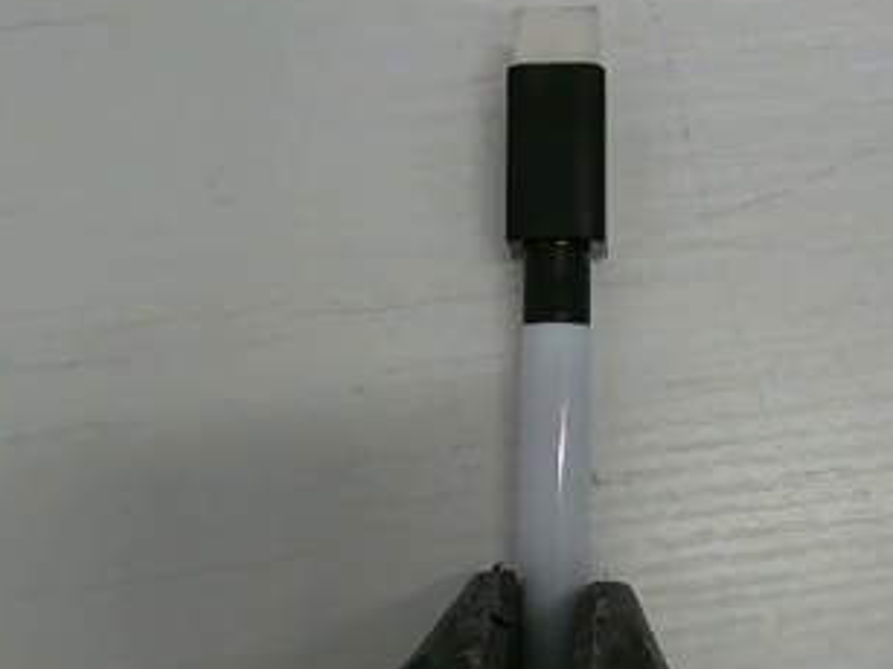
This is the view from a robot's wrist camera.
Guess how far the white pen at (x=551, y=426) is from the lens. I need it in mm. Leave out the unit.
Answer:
149
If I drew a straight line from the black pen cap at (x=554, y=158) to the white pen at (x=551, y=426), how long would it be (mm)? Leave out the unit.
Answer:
34
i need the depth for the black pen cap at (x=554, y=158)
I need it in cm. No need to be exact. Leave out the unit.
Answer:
14
